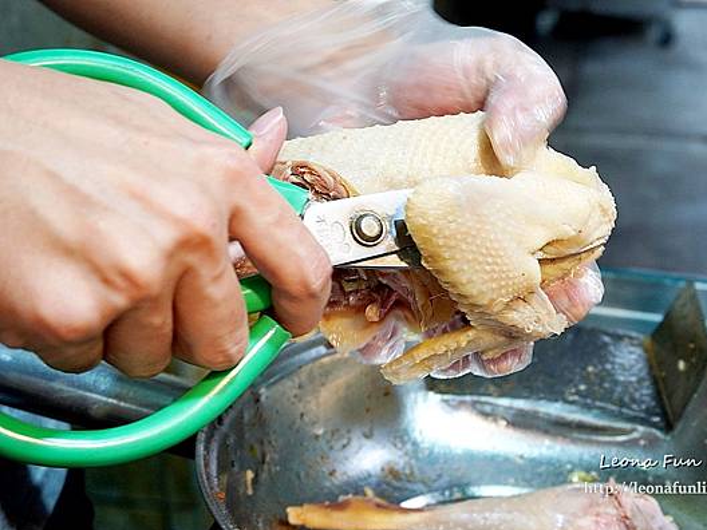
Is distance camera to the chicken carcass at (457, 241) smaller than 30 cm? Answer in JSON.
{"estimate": false}

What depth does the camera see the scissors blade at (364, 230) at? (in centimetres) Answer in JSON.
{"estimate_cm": 48.0}

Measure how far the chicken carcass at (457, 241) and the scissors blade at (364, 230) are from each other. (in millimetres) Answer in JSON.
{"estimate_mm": 29}

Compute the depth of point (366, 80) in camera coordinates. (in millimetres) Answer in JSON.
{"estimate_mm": 594}

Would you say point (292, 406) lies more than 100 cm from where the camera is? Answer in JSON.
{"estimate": false}

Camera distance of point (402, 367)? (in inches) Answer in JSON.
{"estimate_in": 20.8}

